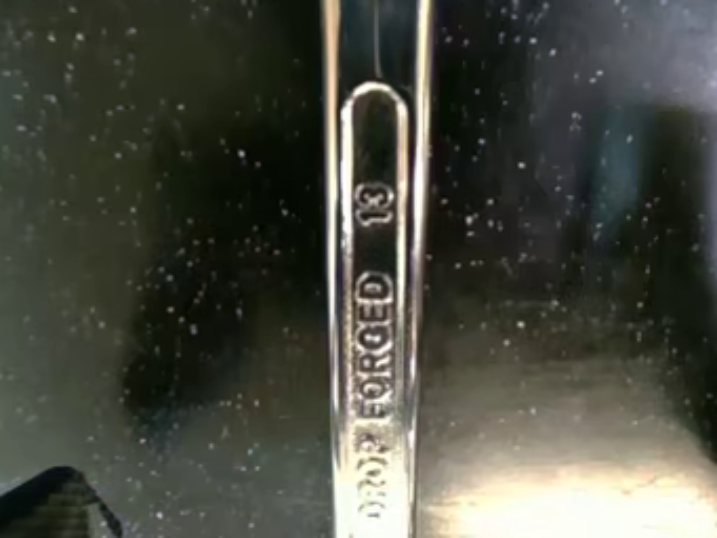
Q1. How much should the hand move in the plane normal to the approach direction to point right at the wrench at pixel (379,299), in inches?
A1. 0.2in left, 1.1in up

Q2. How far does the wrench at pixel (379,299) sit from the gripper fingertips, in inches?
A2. about 1.2in

